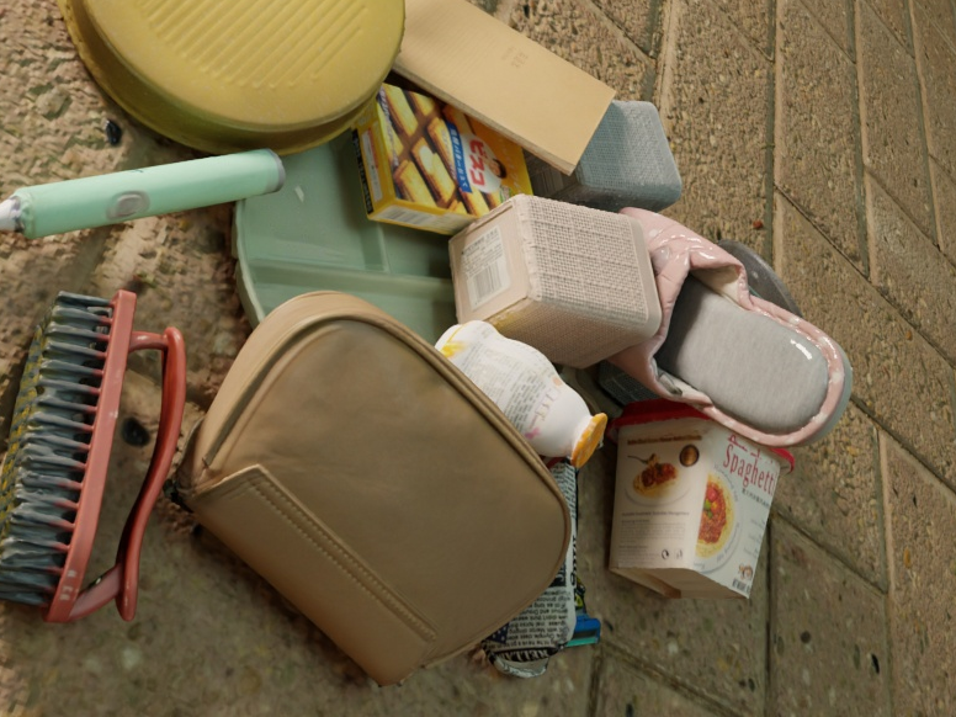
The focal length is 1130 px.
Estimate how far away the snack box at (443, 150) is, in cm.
76.1
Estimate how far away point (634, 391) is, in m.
0.830
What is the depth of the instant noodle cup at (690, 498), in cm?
81.7
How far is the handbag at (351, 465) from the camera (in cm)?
59.7
